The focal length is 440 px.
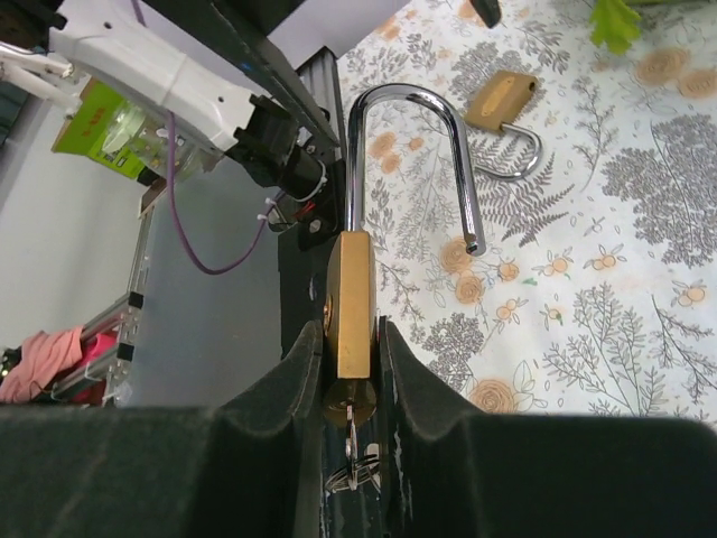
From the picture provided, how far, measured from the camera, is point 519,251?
39.4cm

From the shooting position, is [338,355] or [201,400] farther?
[201,400]

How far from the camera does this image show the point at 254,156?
0.524m

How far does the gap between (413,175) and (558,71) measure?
181 mm

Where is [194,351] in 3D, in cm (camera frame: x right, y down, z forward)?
(-24.9, 11.7, 66.4)

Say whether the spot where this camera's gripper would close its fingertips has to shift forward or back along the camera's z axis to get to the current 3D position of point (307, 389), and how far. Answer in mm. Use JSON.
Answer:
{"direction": "back", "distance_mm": 60}

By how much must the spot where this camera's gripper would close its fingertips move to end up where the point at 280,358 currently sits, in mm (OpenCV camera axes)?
(-94, 83, 386)

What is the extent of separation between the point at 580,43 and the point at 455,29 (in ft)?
0.613

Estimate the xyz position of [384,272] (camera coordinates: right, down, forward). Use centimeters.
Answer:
(2.8, -0.1, 48.3)

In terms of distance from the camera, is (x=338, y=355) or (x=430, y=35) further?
(x=430, y=35)

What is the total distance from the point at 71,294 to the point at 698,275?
248.0 cm

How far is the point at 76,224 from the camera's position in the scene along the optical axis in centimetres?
227.8

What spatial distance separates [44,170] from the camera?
7.507 ft

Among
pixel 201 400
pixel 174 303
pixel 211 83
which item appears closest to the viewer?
pixel 211 83

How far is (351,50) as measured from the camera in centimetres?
72.1

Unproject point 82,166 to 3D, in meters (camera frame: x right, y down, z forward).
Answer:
(-1.515, -0.588, 2.387)

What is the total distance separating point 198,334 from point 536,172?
523 millimetres

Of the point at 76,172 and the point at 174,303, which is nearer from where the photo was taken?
the point at 174,303

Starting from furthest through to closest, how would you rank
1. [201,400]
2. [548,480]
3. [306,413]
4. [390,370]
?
[201,400] → [390,370] → [306,413] → [548,480]

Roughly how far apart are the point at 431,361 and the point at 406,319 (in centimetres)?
5.4

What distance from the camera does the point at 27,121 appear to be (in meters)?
2.316

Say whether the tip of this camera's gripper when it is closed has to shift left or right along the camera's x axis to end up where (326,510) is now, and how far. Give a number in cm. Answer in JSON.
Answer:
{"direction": "left", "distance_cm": 2.9}

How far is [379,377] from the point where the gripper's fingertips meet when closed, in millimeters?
34

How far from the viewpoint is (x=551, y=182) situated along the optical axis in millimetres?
400

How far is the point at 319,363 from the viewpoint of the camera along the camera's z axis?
10.6 centimetres

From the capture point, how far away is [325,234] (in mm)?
566

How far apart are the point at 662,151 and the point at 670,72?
8.0 centimetres
